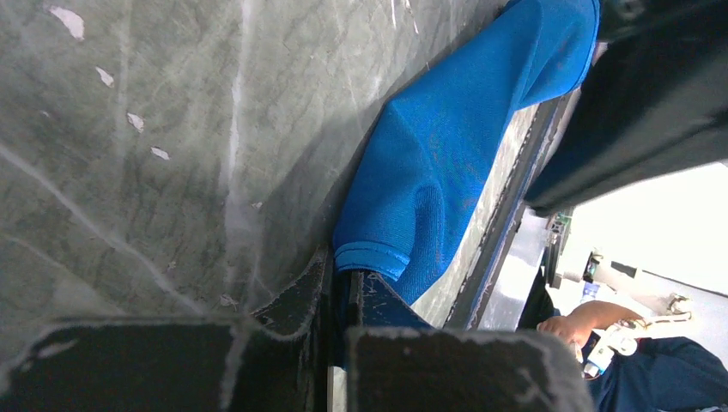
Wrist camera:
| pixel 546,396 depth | 30 millimeters |
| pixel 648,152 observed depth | 131 millimeters |
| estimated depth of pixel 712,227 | 2059 millimeters |
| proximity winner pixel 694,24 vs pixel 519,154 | pixel 694,24 |
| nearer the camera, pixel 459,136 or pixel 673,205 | pixel 459,136 |
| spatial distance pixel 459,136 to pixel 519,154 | 252 millimeters |
